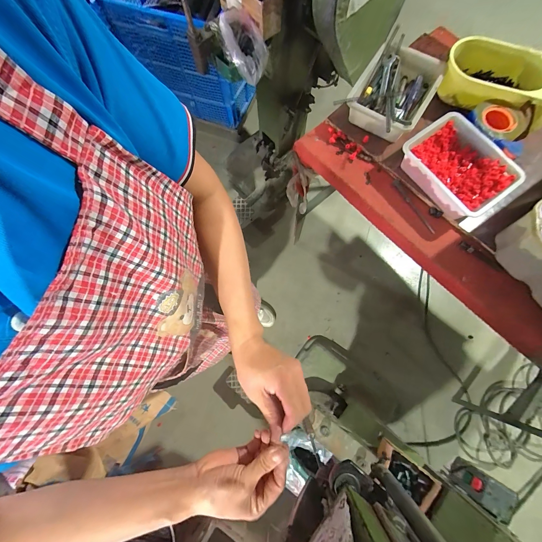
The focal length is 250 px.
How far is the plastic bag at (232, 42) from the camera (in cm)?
79.1
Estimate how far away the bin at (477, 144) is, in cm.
62.3
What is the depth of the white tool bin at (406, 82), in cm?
66.2
